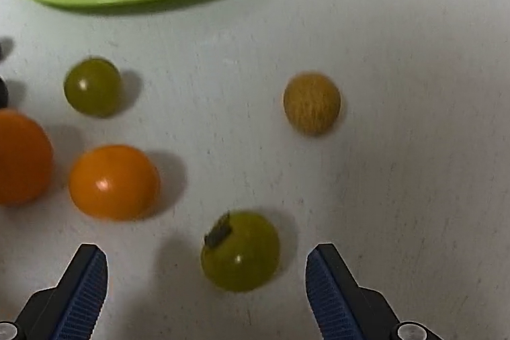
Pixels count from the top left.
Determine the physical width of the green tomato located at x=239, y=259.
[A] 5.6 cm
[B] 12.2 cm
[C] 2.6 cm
[C]
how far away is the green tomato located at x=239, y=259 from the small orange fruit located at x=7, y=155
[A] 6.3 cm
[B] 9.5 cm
[B]
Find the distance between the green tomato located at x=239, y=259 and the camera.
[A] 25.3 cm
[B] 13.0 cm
[B]
